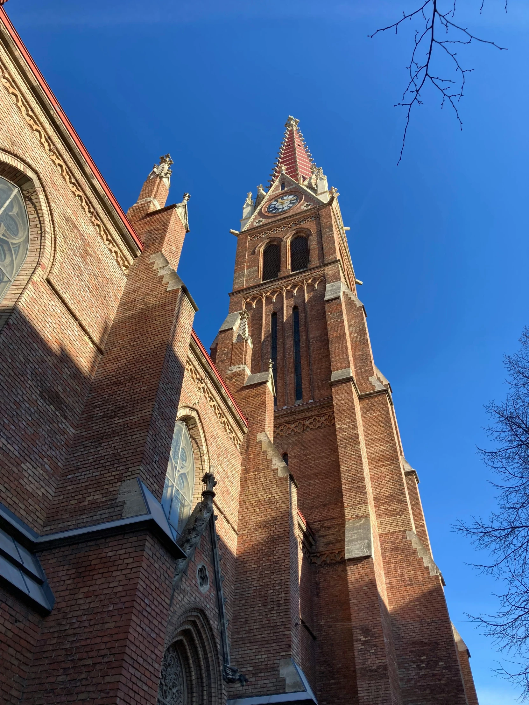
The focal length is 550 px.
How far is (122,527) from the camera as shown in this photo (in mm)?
5820

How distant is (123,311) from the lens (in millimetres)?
9125

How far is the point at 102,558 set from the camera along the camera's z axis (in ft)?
18.9

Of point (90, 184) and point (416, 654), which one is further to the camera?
point (416, 654)

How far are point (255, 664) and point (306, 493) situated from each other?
6984 millimetres

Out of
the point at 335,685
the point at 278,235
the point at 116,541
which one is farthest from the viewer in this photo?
the point at 278,235

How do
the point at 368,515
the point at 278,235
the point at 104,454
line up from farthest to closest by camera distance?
the point at 278,235
the point at 368,515
the point at 104,454

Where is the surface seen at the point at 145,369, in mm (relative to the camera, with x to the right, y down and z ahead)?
(-1686, 245, 7762)

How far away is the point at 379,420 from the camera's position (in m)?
18.1

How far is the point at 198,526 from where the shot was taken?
29.2 ft

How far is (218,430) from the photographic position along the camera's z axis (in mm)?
11945

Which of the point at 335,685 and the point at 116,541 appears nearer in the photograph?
the point at 116,541

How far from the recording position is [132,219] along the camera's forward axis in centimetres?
1175

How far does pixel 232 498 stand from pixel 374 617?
4297 millimetres

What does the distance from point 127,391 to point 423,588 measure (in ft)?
33.3

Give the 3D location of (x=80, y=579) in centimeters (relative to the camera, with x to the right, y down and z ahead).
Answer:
(-191, 236, 569)

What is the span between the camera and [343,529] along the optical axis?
48.2 ft

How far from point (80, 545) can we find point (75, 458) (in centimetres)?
139

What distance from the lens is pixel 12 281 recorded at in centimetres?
723

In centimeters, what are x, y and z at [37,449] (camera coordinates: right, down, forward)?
(-274, 117, 661)

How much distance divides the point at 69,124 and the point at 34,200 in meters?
1.68

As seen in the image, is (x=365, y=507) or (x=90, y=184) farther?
(x=365, y=507)

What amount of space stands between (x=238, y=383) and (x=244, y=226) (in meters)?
18.7
